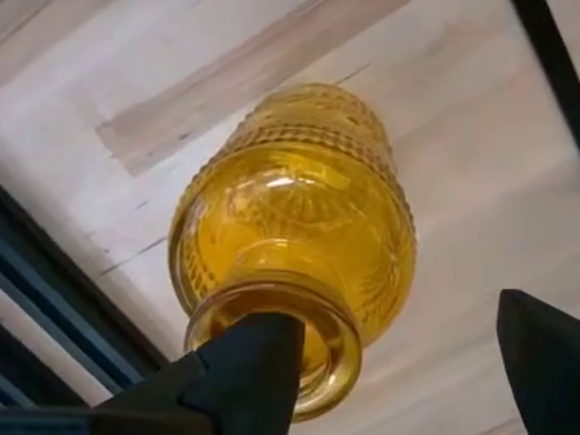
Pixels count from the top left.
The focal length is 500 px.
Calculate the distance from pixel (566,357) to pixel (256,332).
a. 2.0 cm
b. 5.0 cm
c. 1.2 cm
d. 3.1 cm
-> b
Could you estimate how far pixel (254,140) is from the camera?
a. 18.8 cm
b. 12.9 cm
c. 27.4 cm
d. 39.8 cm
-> b
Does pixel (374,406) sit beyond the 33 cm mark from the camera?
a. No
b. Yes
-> a
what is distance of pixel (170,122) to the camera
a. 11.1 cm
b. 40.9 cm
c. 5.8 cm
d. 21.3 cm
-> d
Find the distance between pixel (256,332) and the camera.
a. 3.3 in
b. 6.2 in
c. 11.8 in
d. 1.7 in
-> a
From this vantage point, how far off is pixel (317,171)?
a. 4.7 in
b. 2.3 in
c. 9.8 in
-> a
